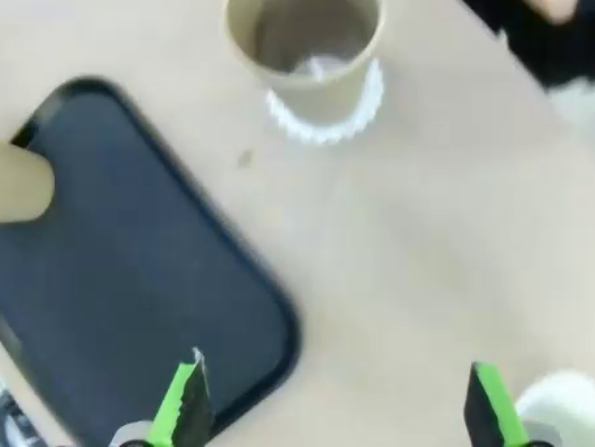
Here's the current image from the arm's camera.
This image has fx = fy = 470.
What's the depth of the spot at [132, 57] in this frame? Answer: The camera sees the spot at [132, 57] at a depth of 16.2 inches.
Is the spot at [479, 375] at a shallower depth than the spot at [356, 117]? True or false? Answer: true
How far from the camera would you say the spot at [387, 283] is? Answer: Judging by eye, the spot at [387, 283] is 14.9 inches from the camera.
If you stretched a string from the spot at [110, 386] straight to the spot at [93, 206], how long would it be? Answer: The vector from the spot at [110, 386] to the spot at [93, 206] has a length of 6.6 inches.
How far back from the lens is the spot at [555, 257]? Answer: From the lens, the spot at [555, 257] is about 14.2 inches away.
